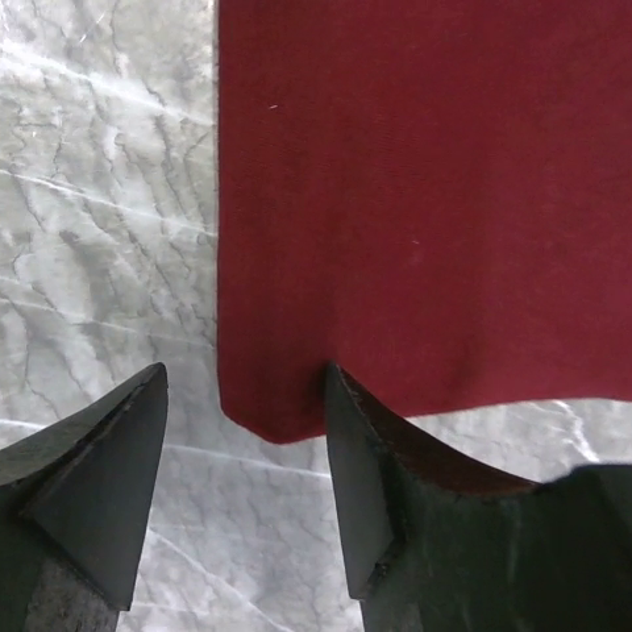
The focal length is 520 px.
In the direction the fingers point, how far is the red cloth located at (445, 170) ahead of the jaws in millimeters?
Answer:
Estimated 44 mm.
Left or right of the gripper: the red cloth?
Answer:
The answer is right.
